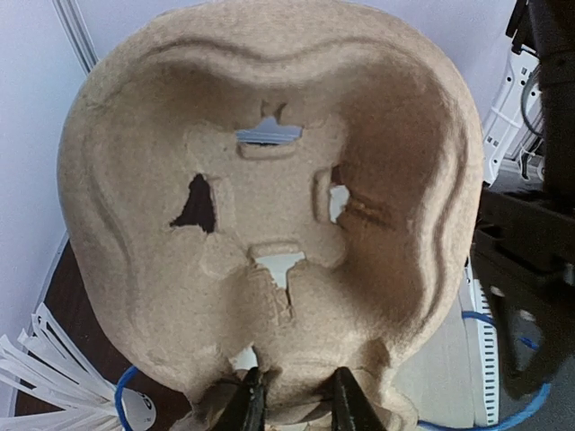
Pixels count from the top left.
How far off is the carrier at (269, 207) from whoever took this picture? 4.0 inches.
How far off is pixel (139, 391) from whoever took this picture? 14.7 inches.
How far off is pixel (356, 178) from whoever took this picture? 3.8 inches.
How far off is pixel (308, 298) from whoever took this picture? 3.9 inches.
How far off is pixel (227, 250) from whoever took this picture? 4.1 inches.
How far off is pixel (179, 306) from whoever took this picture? 3.4 inches.
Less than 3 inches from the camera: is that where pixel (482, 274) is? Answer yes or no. No.
